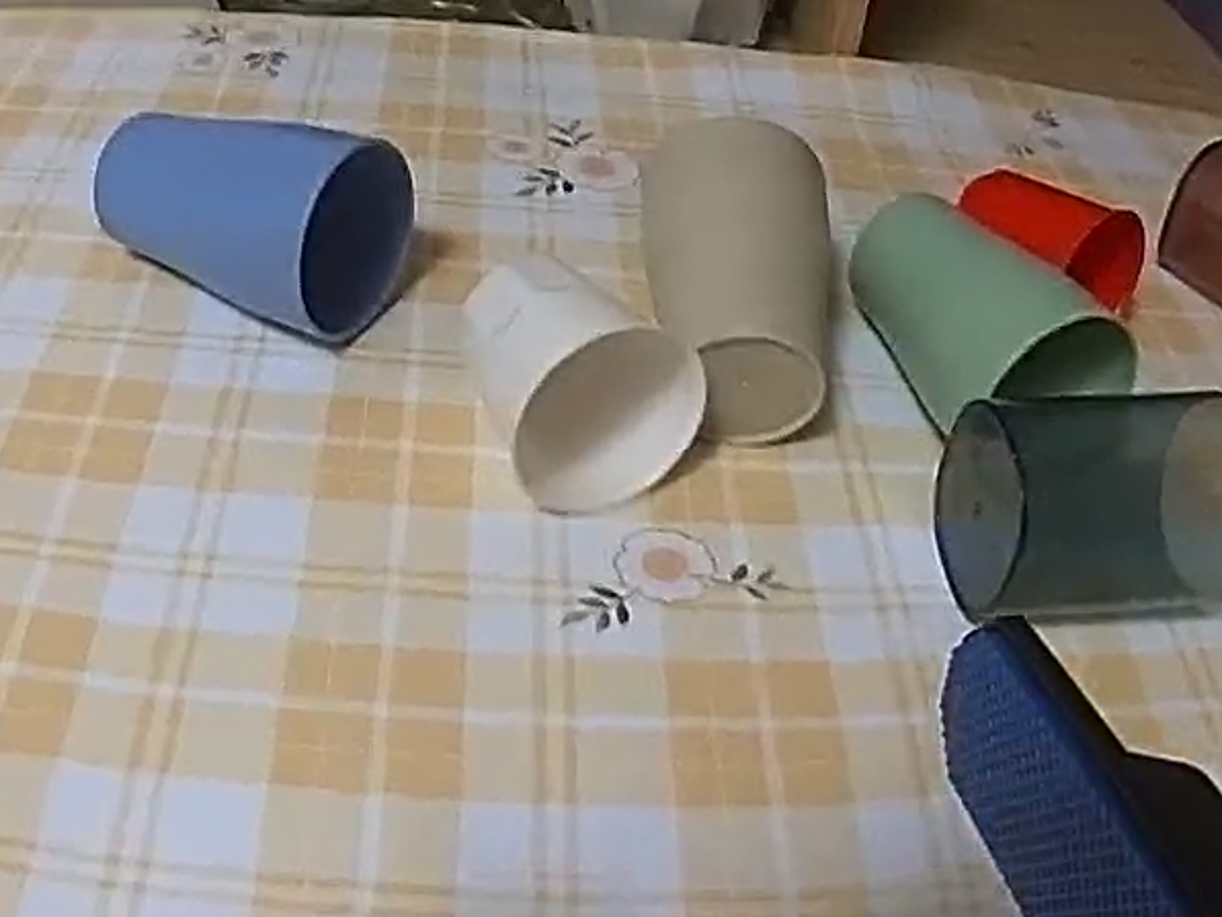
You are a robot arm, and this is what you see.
> Of right or left, which half of the picture lacks the blue cup at pixel (283, 216)?
[a] right
[b] left
a
> If the green cup at pixel (954, 300) is to end up where the blue cup at pixel (283, 216) is now, must it go left or right in the camera view?
[a] right
[b] left
b
> Which side edge of the image is the green cup at pixel (954, 300) not close to, left or right?
[a] left
[b] right
a
